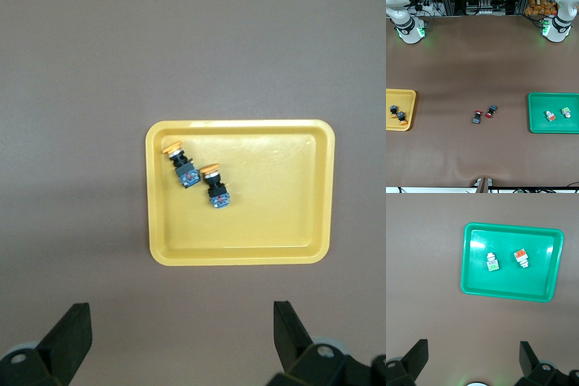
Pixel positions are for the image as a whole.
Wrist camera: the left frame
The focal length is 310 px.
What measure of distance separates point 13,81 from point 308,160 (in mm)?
551

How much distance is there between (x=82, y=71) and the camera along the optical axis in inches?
21.94

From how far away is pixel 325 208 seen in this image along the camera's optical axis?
1.835 feet

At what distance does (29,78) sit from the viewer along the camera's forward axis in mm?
562

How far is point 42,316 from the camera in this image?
0.630m

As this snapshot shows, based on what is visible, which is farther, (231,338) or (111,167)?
(231,338)

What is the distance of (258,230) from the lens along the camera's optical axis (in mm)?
591

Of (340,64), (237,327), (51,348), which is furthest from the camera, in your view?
(237,327)

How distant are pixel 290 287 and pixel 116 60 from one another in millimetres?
535

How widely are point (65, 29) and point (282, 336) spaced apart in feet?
1.970

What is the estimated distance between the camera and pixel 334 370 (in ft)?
0.305

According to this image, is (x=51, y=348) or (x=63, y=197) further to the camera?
(x=63, y=197)

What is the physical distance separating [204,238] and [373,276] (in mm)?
342

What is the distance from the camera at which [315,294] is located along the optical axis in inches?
23.83

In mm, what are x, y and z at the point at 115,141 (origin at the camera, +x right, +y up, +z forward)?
(-141, 93, 574)

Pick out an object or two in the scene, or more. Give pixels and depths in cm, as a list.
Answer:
- yellow tray [314,193]: 57.4 cm

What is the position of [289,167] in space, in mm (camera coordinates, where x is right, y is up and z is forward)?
(180, 47, 570)

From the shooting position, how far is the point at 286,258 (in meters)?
0.573
